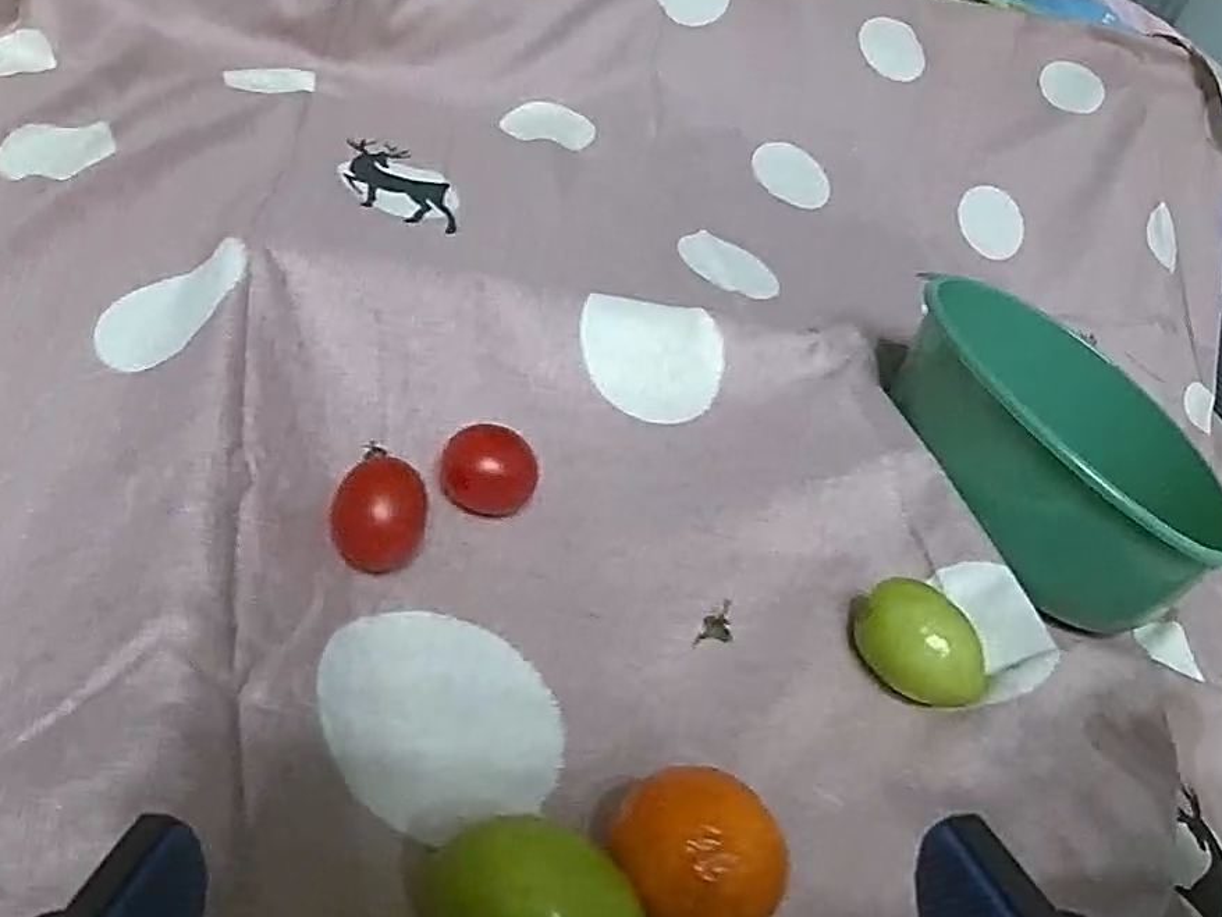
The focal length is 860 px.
How wide must the gripper open to fit around the round tomato at [486, 471]? (in m) Just the number. Answer: 0.030
closest to cam between the green bowl and the orange? Answer: orange
